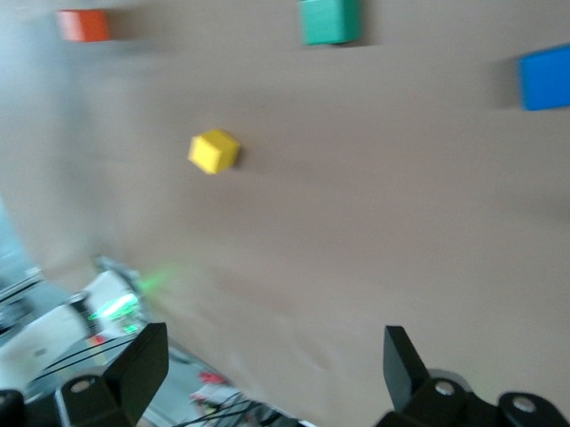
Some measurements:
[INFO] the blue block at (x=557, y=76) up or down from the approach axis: Up
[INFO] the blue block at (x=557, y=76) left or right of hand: Right
